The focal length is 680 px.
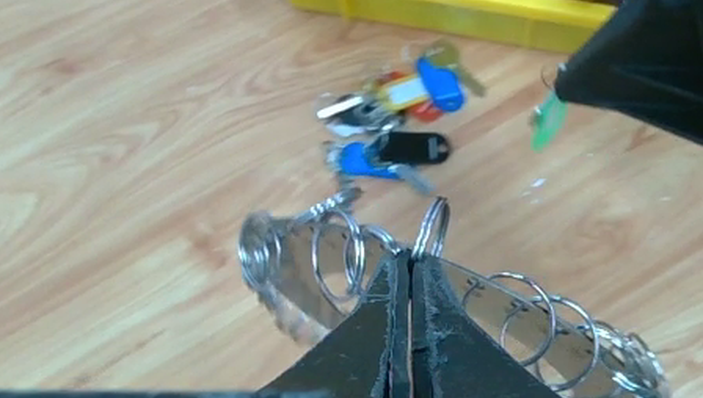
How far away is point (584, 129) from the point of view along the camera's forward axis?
0.427 metres

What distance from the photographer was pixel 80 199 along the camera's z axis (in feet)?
1.490

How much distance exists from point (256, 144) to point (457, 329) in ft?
1.202

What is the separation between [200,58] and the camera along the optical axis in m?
0.484

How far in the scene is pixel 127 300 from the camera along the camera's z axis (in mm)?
425

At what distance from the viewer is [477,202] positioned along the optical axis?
1.371 ft

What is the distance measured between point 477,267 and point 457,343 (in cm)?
31.6

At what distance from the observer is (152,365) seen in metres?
0.408

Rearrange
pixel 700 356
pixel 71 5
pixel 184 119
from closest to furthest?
pixel 700 356 < pixel 184 119 < pixel 71 5

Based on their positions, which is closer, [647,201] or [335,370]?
[335,370]

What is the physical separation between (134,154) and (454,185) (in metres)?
0.212

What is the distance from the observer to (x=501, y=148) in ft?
1.410

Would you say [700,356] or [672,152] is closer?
[700,356]

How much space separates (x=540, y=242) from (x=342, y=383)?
13.54 inches

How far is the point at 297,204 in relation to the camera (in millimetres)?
434

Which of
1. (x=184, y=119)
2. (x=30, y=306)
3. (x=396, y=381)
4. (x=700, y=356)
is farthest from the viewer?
(x=184, y=119)

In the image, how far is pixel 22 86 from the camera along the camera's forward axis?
0.494m

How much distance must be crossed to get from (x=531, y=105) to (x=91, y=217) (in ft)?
0.958

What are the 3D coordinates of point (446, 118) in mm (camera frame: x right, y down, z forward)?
(63, -53, 443)

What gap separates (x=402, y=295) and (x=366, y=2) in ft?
1.205

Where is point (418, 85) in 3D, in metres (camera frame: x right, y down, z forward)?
(0.045, -0.075, 0.446)

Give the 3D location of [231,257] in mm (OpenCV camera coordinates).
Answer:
(-72, 36, 426)

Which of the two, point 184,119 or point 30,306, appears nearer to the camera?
point 30,306
